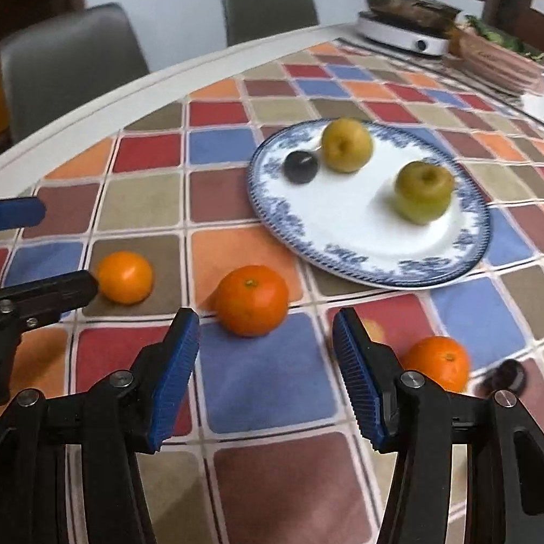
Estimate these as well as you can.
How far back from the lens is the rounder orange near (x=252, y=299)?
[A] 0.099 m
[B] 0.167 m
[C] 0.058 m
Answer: B
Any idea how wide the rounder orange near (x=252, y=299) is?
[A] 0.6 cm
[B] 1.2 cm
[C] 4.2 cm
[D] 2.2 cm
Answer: C
